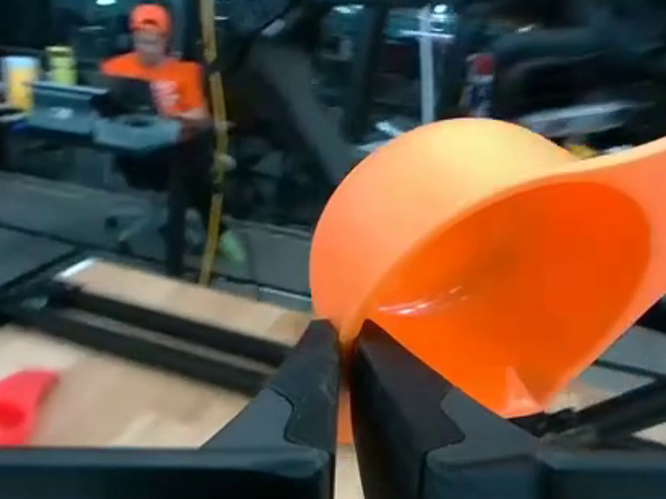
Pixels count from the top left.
camera to the spot at [98, 123] longer than camera to the orange measuring cup seen at [488, 268]? (yes/no)
=> Yes
camera to the spot at [478, 287] longer than camera to the spot at [188, 187]? (yes/no)
=> No
camera to the spot at [145, 23] longer than camera to the spot at [266, 428]? (yes/no)
=> Yes
camera to the spot at [519, 227] longer than camera to the spot at [324, 360]? (yes/no)
=> Yes
